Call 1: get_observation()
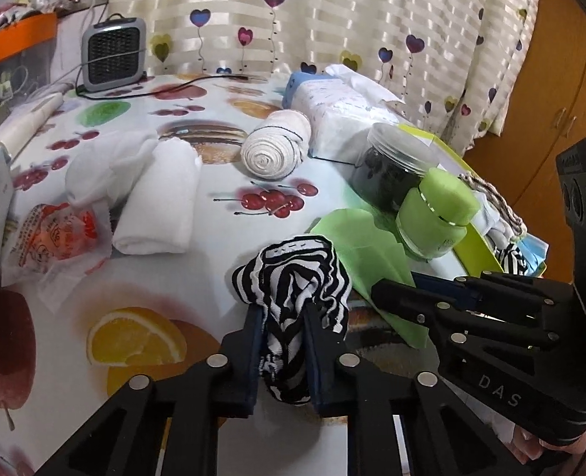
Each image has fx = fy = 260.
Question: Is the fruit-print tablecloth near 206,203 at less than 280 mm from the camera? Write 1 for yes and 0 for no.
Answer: 1

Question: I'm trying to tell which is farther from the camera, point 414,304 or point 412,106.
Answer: point 412,106

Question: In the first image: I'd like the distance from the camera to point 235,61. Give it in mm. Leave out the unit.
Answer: 495

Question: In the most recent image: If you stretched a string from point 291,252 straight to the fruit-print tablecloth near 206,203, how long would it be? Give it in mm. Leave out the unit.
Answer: 84

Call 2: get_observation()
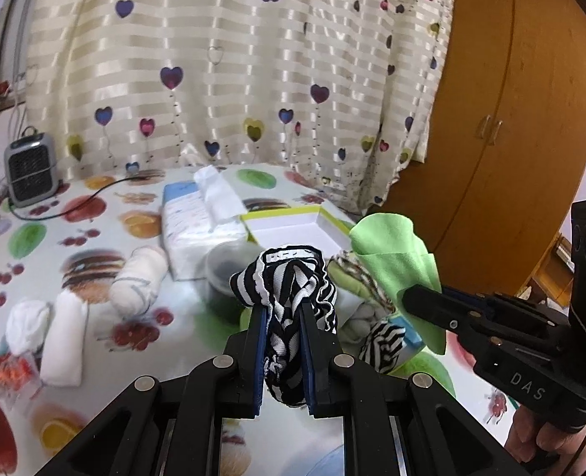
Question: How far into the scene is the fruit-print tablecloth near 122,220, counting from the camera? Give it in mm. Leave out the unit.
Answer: 337

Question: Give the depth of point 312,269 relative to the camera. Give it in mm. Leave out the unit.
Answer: 132

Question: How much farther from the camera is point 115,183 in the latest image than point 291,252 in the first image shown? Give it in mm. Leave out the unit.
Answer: 297

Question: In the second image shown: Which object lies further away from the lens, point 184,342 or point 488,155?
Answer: point 488,155

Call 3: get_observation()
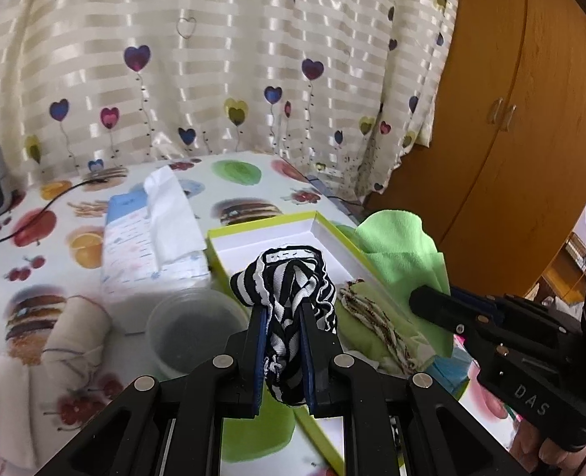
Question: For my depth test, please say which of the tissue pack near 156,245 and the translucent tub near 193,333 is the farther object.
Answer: tissue pack

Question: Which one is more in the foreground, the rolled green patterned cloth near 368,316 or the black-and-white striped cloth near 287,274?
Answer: black-and-white striped cloth

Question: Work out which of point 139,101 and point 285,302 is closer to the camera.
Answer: point 285,302

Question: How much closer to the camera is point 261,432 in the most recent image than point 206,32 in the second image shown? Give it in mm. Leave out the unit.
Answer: 337

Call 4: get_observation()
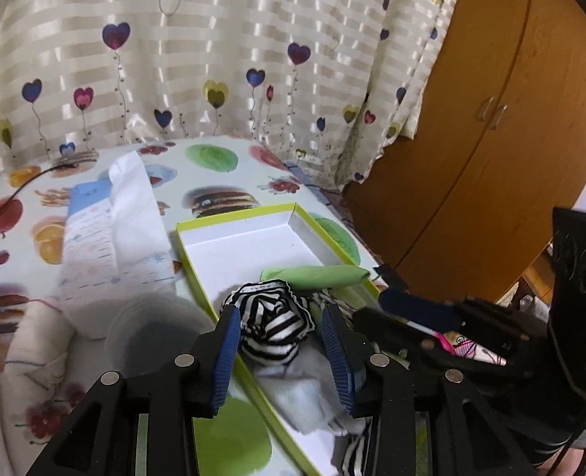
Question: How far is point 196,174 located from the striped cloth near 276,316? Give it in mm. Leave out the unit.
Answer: 268

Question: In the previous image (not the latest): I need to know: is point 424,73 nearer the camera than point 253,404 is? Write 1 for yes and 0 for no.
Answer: 0

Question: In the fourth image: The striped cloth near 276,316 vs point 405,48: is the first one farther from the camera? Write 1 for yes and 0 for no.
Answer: 0

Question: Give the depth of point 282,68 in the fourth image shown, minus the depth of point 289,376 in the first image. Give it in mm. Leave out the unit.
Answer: 473

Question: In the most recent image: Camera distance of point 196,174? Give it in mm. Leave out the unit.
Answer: 359

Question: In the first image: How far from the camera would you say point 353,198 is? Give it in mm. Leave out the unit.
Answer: 222

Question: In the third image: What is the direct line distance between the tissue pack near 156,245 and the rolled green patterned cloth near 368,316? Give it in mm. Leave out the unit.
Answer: 179

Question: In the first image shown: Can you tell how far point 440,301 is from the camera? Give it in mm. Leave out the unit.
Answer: 114

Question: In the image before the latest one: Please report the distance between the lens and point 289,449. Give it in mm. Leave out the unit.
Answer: 143

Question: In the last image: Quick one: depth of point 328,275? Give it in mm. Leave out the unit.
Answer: 216

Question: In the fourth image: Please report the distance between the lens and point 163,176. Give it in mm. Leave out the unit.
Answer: 330

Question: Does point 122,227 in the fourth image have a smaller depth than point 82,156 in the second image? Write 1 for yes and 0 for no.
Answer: 1

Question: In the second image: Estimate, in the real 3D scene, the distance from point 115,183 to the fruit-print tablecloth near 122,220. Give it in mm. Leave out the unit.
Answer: 150

